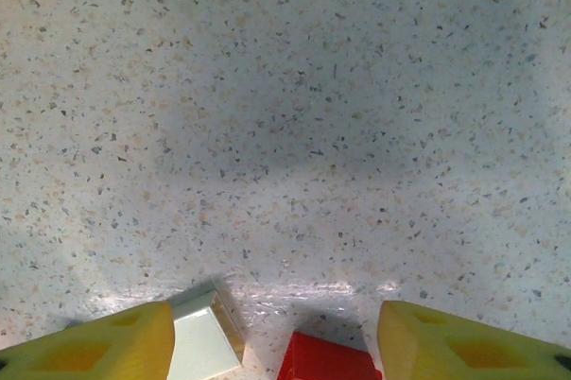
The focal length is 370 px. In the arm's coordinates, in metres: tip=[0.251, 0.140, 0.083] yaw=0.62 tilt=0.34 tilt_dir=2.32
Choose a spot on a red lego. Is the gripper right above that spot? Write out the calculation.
Red lego: pixel (321, 373)
Where the gripper would land: (281, 240)
Gap right in the image ~ 0.017 m
Gap up in the image ~ -0.050 m
Image right, in the arm's axes = (cos(yaw), sin(yaw)) = (cos(0.62), sin(0.62)) = (0.814, 0.581)
Image up, in the arm's axes = (-sin(yaw), cos(yaw)) = (-0.581, 0.814)
Move = gap right * image right + gap up * image up = 0.017 * (0.814, 0.581) + (-0.050) * (-0.581, 0.814) = (0.043, -0.031) m
Goal = tip + move = (0.251, 0.140) + (0.043, -0.031) = (0.294, 0.109) m
Distance to move = sqrt(0.043**2 + (-0.031)**2) = 0.053 m
Lined up (within 0.02 m)? 0.053 >= 0.02, so no
